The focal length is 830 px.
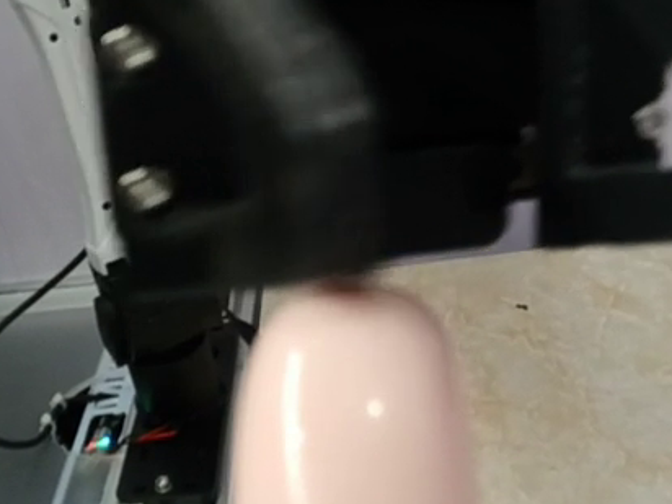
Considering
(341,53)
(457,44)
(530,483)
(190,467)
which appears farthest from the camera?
(190,467)

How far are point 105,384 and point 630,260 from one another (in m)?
0.47

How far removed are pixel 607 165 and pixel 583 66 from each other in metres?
0.02

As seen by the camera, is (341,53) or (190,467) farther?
(190,467)

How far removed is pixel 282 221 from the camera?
0.08 meters

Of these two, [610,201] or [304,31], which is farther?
[610,201]

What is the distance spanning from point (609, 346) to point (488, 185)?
1.703ft

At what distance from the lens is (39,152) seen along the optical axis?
756mm

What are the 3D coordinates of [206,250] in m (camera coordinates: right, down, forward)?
(-0.017, 0.000, 0.106)

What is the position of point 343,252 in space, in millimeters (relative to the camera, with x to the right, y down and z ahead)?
(1, 0, 72)

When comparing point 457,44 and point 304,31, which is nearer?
point 304,31

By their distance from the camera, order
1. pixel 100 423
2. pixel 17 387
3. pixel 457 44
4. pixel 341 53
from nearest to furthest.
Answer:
pixel 341 53 < pixel 457 44 < pixel 100 423 < pixel 17 387

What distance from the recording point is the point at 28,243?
80.6 cm

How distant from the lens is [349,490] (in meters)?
0.08

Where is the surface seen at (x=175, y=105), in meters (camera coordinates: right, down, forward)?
(-0.023, -0.021, 0.119)

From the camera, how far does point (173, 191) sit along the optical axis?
12.5 cm

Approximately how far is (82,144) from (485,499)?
33.4 cm

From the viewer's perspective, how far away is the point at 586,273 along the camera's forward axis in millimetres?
720

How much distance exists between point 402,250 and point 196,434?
472 mm

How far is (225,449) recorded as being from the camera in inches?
23.04

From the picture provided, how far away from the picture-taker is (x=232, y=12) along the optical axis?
0.08 m

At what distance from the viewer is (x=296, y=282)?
79mm

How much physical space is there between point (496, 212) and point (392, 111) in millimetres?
27
